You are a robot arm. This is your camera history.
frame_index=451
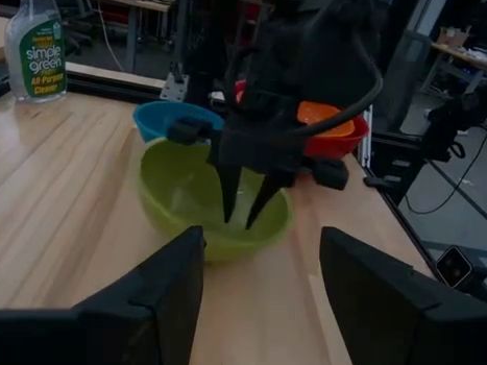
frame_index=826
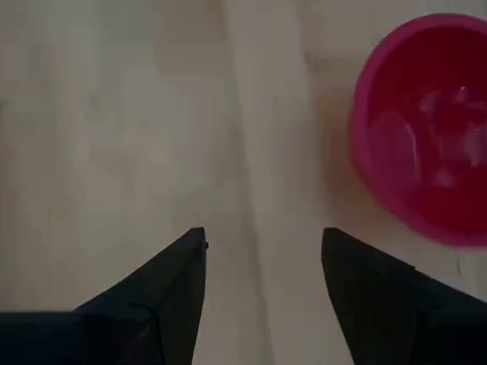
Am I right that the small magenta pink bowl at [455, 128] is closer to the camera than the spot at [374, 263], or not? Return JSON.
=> {"value": false}
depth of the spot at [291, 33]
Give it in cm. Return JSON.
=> {"value_cm": 22.0}
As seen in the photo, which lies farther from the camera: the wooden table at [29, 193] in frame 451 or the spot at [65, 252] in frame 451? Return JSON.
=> {"value": "wooden table at [29, 193] in frame 451"}
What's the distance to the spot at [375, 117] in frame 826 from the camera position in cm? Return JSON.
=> {"value_cm": 21.9}
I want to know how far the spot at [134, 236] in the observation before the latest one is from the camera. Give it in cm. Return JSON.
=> {"value_cm": 40.3}
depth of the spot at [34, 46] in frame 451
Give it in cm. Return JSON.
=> {"value_cm": 57.8}
